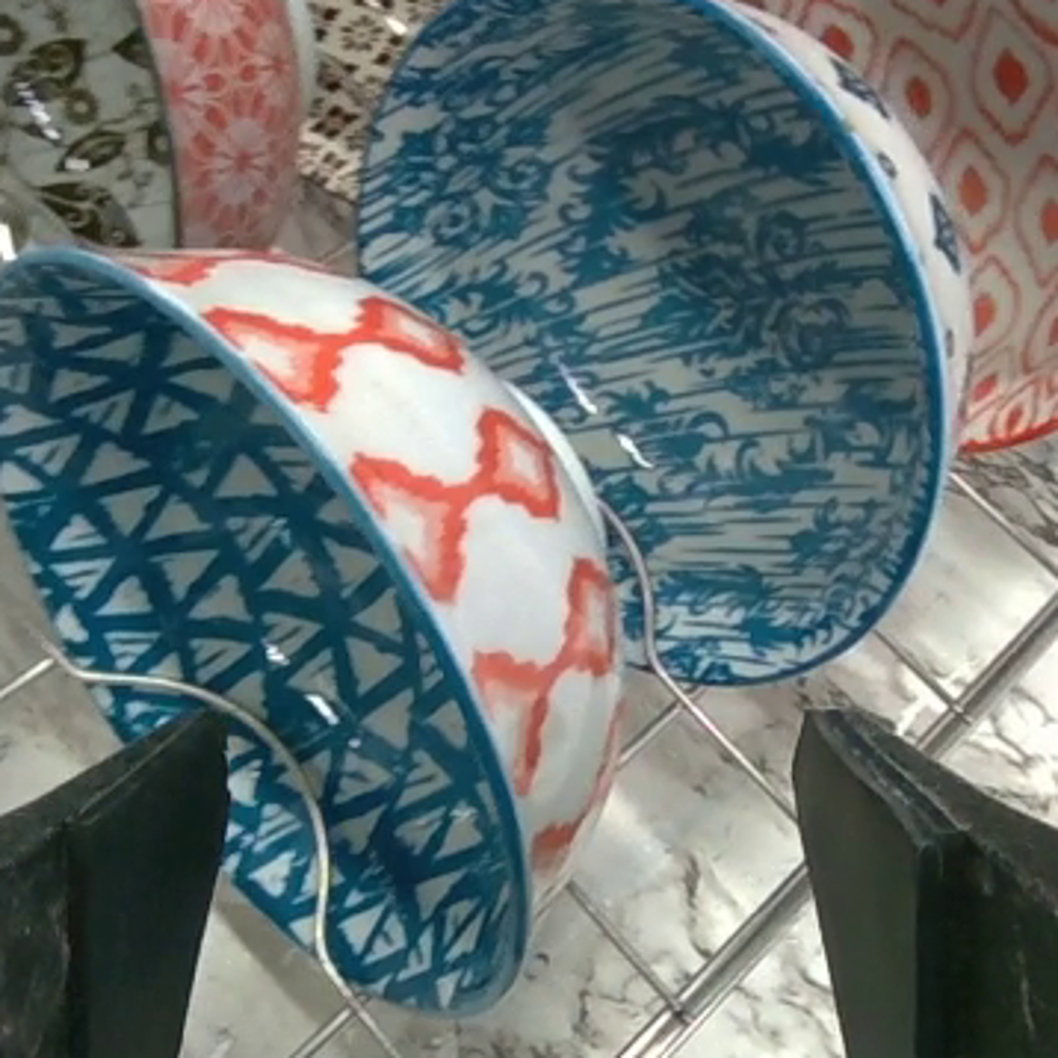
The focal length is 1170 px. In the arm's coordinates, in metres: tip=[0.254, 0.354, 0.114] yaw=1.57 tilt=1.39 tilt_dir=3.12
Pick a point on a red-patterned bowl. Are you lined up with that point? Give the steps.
Red-patterned bowl: pixel (1038, 22)
Spot straight below the gripper: (514, 730)
Gap right in the picture ≈ 0.103 m
Gap up in the picture ≈ 0.149 m
Picture right, in the arm's axes = (cos(yaw), sin(yaw)) = (cos(1.57), sin(1.57)) = (0.001, 1.000)
Picture up, in the arm's axes = (-sin(yaw), cos(yaw)) = (-1.000, 0.001)
Move = gap right * picture right + gap up * picture up = 0.103 * (0.001, 1.000) + 0.149 * (-1.000, 0.001) = (-0.149, 0.103) m
New position = tip + move = (0.254, 0.354) + (-0.149, 0.103) = (0.105, 0.457) m
Length of the move = sqrt((-0.149)^2 + 0.103^2) = 0.181 m
Lined up (within 0.02 m)? 0.181 >= 0.02, so no
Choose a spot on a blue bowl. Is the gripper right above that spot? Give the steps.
Blue bowl: pixel (616, 190)
Spot straight below the gripper: (514, 730)
Gap right in the picture ≈ 0.020 m
Gap up in the picture ≈ 0.116 m
Picture right, in the arm's axes = (cos(yaw), sin(yaw)) = (cos(1.57), sin(1.57)) = (0.001, 1.000)
Picture up, in the arm's axes = (-sin(yaw), cos(yaw)) = (-1.000, 0.001)
Move = gap right * picture right + gap up * picture up = 0.020 * (0.001, 1.000) + 0.116 * (-1.000, 0.001) = (-0.116, 0.020) m
New position = tip + move = (0.254, 0.354) + (-0.116, 0.020) = (0.138, 0.374) m
Length of the move = sqrt((-0.116)^2 + 0.020^2) = 0.118 m
Lined up (within 0.02 m)? 0.118 >= 0.02, so no
